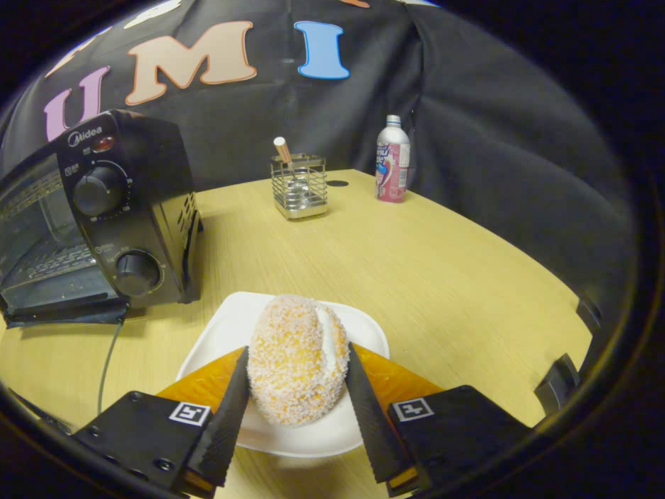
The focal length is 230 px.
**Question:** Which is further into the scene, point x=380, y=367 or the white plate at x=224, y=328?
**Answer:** the white plate at x=224, y=328

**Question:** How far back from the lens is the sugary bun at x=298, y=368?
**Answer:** approximately 3.8 inches

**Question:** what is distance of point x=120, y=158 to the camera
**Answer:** approximately 3.1 inches

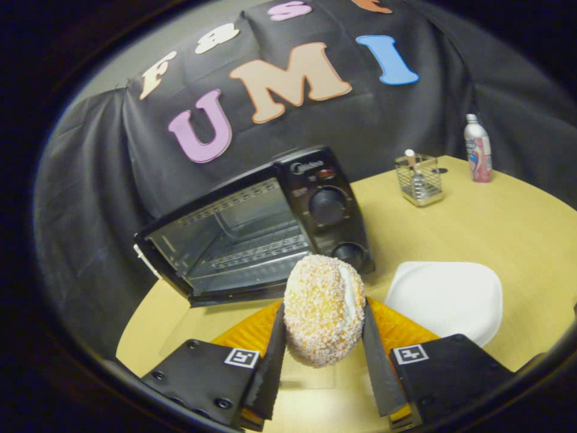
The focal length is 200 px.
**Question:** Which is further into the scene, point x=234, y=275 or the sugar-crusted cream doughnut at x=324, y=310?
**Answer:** point x=234, y=275

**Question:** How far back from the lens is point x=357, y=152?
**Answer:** approximately 23.5 inches

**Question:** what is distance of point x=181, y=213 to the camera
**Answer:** approximately 8.2 inches

